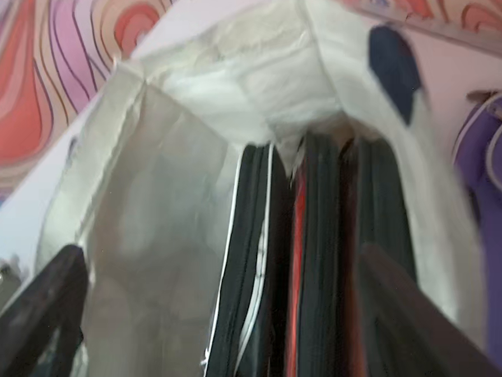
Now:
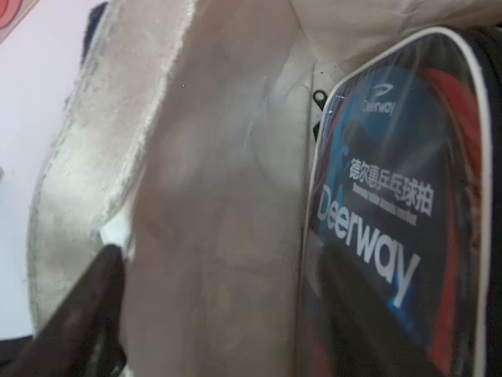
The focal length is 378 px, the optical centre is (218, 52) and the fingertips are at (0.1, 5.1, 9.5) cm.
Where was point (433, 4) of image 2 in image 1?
[284, 124]
